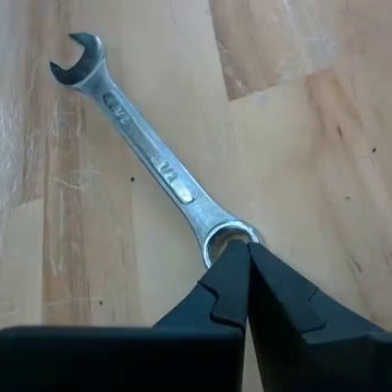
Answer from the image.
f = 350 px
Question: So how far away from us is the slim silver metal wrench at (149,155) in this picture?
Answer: 130 mm

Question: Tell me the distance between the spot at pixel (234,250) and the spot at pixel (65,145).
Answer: 92 mm

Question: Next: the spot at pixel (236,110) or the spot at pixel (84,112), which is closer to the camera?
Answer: the spot at pixel (236,110)

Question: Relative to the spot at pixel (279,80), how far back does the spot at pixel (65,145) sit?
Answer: 25 mm

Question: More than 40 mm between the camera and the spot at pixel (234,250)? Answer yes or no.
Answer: yes

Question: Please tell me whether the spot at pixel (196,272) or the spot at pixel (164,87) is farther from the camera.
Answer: the spot at pixel (164,87)

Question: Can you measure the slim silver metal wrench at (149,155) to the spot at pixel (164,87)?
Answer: 30 mm

